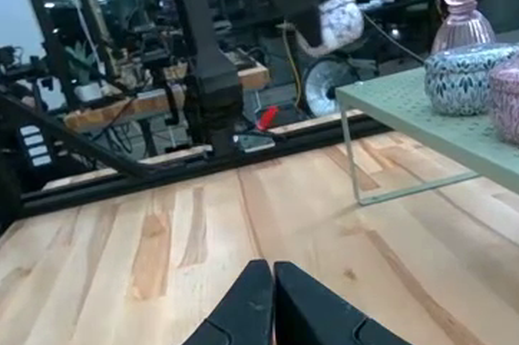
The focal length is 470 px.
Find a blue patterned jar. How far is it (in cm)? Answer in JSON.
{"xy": [459, 66], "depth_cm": 30.7}
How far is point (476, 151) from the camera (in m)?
0.26
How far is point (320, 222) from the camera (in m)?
0.52
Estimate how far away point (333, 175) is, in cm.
64.1
